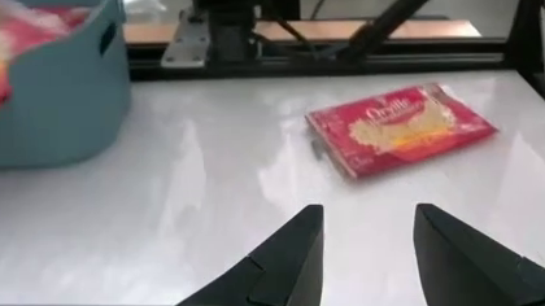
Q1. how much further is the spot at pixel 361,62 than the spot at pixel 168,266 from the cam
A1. 7.5 inches

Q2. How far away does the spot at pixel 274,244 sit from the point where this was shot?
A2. 3.2 inches

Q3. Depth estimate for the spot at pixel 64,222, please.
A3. 13.8 inches

